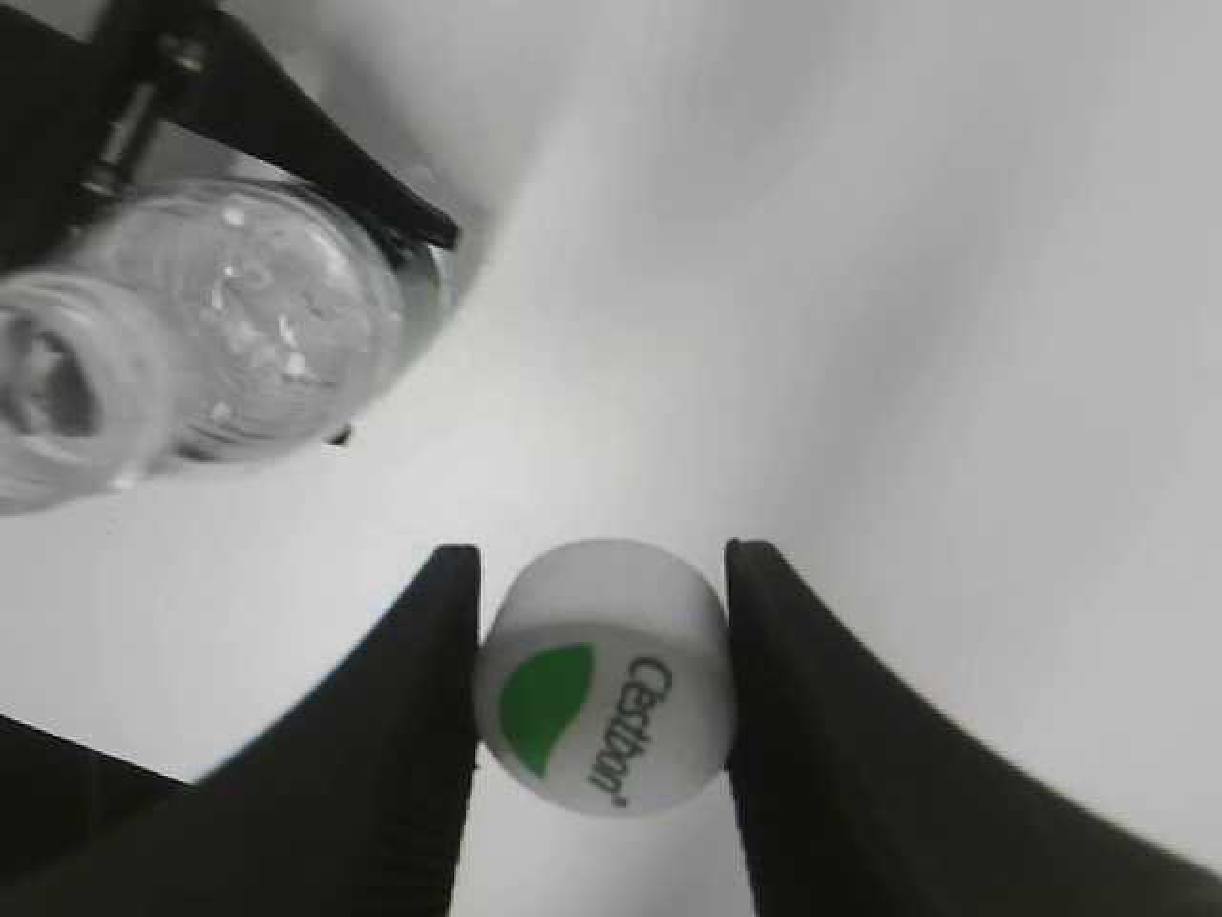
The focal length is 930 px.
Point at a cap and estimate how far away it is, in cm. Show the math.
Location: (606, 702)
Opposite edges: (604, 539), (604, 816)
Span in the image = 816 - 539 = 277 px
Actual span ≈ 3.2 cm
Distance = focal length * actual span / span in the image = 930 * 3.2 / 277 = 10.7 cm
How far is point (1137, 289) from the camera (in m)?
0.280
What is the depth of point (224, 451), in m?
0.164
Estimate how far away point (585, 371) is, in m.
0.286
